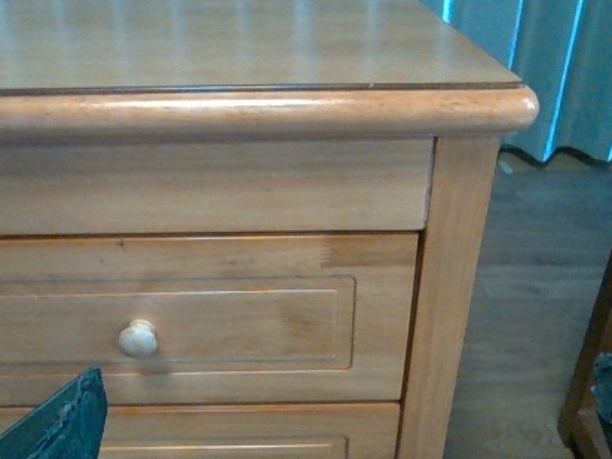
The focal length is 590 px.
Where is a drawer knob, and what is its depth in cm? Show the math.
Position in the image: (137, 340)
Opposite edges: (119, 338), (156, 338)
Apparent size = 156 - 119 = 37 px
Real size ≈ 2.4 cm
Depth = focal length · real size / apparent size = 590 · 2.4 / 37 = 38.3 cm
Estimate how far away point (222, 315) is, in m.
0.398
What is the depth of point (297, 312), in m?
0.399
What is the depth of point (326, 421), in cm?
45.3
